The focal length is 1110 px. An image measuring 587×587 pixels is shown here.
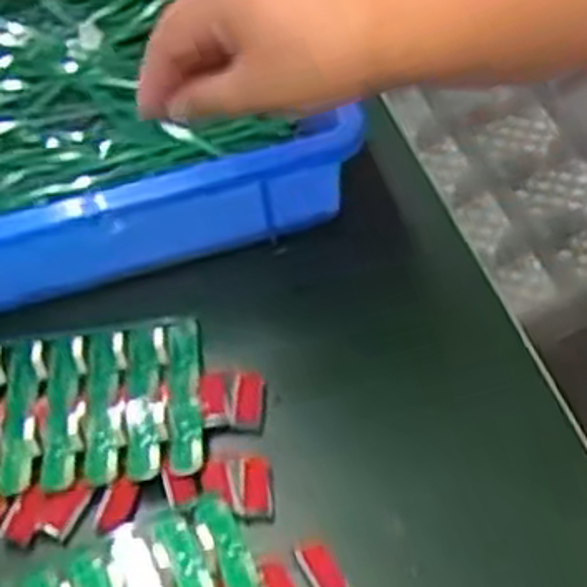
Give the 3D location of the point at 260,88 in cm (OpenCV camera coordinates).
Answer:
(-1.4, -8.4, 46.3)

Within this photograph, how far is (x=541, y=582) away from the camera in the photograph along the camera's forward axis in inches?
20.79

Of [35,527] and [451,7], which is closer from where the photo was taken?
[451,7]

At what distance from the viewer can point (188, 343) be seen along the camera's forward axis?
1.955ft

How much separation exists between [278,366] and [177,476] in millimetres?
85

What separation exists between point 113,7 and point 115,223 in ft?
0.698

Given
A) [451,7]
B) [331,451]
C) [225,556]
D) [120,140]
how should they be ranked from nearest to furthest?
[451,7], [225,556], [331,451], [120,140]

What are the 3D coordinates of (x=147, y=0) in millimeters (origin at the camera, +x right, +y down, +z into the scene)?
(-94, -189, 730)

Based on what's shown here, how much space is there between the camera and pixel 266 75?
45.4cm

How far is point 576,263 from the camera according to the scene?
2.952 ft

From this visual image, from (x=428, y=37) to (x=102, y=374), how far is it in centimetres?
25.9

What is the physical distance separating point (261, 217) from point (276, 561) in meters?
0.187

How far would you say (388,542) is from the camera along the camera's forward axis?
0.533 meters

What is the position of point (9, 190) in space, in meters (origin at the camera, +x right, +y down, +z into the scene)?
(-0.167, -0.061, 0.665)

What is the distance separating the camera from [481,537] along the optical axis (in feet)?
1.783

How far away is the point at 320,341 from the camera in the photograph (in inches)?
23.94

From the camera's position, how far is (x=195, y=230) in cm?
59.7

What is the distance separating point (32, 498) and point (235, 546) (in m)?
0.103

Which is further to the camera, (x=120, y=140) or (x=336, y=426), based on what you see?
(x=120, y=140)

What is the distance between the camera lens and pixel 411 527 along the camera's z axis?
53.9 cm

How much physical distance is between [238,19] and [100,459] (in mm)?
226

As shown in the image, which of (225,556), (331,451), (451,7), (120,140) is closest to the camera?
(451,7)

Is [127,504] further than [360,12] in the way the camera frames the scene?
Yes
